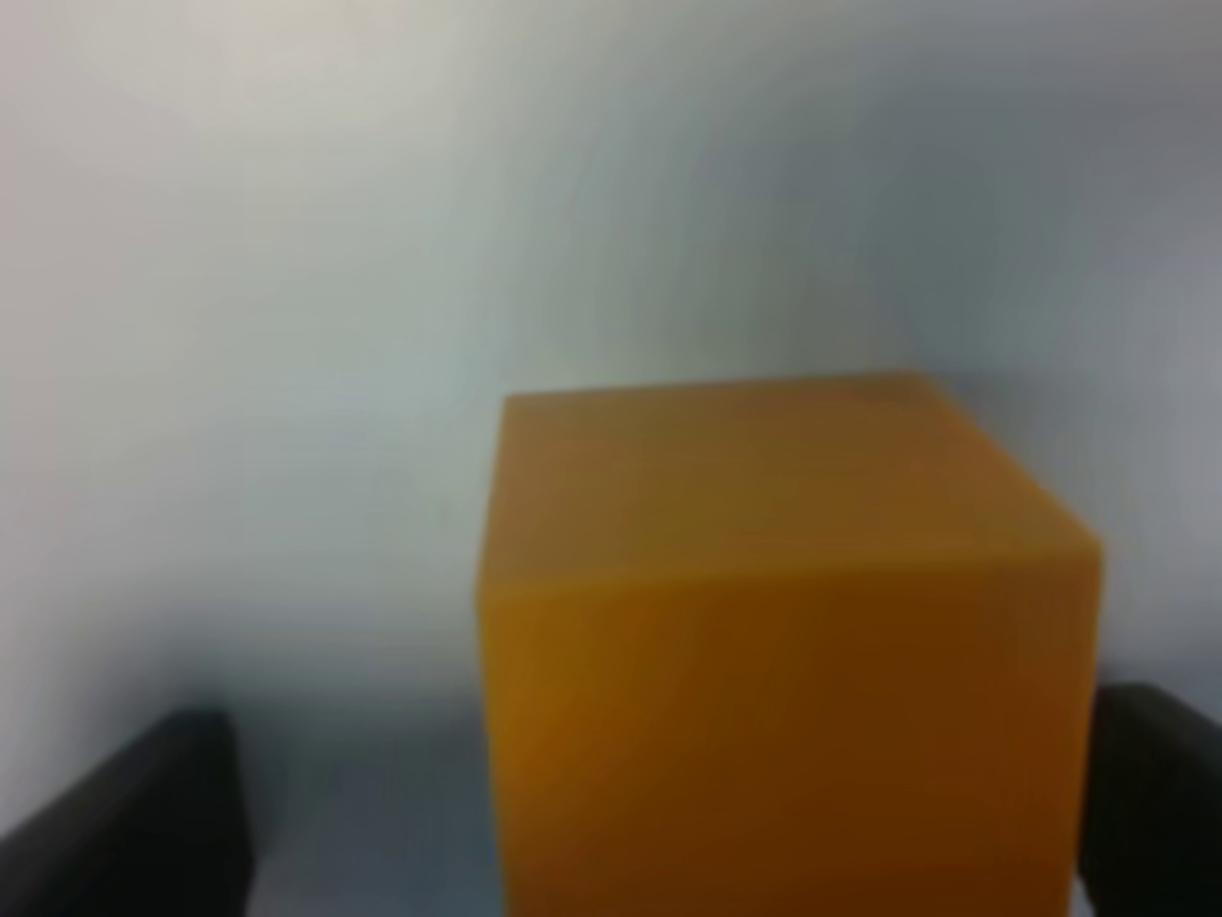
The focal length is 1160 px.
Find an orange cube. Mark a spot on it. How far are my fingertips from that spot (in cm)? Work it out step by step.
Where the fingertips would meet: at (639, 749), depth ≈ 12.0 cm
Orange cube: at (783, 650), depth ≈ 8.7 cm
Forward = object depth - fingertip depth = 8.7 - 12.0 = -3.3 cm
Right of the fingertips ≈ 1.0 cm
Down from the fingertips ≈ -1.6 cm
Straight-line distance = √(forward² + right² + down²) = √((-3.3)² + 1.0² + (-1.6)²) = 3.8 cm
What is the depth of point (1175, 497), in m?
0.14
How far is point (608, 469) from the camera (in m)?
0.10
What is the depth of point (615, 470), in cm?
10.4
